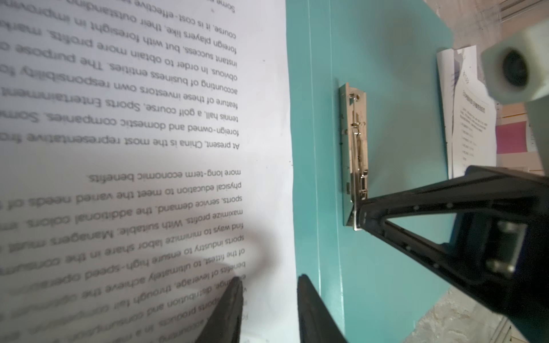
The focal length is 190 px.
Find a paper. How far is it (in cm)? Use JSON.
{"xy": [145, 143], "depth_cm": 7.7}
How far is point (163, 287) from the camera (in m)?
0.080
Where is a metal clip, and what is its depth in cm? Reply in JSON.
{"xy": [351, 95], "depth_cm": 13.9}
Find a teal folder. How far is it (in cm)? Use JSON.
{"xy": [370, 44], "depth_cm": 15.9}
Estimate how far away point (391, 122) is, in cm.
17.5
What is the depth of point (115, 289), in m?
0.072
